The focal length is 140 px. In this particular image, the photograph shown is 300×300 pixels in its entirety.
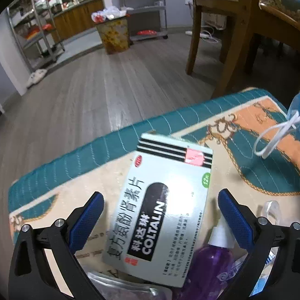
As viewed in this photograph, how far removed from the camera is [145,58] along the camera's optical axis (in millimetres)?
751

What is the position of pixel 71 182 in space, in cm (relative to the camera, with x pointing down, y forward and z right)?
(3.6, 14.1, -9.0)

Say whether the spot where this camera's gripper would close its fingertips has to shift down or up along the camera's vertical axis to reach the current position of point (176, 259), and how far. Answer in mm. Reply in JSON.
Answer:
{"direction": "down", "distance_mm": 44}

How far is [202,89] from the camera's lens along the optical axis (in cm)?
53.5

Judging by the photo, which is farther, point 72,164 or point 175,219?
point 72,164

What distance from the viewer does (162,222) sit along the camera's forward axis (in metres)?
0.097

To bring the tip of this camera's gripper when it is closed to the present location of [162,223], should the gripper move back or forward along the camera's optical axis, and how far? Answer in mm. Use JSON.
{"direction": "back", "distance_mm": 33}

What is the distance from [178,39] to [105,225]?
1.308 m

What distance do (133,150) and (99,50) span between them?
1351mm

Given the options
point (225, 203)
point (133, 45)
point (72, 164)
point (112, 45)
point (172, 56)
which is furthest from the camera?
point (133, 45)

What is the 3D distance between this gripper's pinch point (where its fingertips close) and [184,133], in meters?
0.066

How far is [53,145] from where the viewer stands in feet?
1.625

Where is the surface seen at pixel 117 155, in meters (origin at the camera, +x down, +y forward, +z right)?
(0.006, 0.151, -0.035)

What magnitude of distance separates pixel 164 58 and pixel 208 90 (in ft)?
1.308

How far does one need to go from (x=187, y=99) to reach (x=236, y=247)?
51.7cm

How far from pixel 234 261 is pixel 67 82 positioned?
110.5 cm

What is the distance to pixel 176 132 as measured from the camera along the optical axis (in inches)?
6.16

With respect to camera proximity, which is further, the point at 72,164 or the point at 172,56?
the point at 172,56

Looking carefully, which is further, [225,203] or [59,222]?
[225,203]

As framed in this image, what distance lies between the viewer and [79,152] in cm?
15.6

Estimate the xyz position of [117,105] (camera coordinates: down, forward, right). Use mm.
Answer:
(-177, 544, -133)

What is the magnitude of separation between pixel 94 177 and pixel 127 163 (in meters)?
0.039

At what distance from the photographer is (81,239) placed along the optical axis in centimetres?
6.9

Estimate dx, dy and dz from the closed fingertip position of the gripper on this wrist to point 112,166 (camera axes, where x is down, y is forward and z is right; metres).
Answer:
(-0.020, 0.016, -0.051)

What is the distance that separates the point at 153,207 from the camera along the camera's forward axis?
4.08 inches

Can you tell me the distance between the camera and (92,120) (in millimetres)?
522

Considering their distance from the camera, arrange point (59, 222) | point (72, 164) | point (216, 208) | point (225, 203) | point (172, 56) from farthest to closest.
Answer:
1. point (172, 56)
2. point (72, 164)
3. point (216, 208)
4. point (225, 203)
5. point (59, 222)
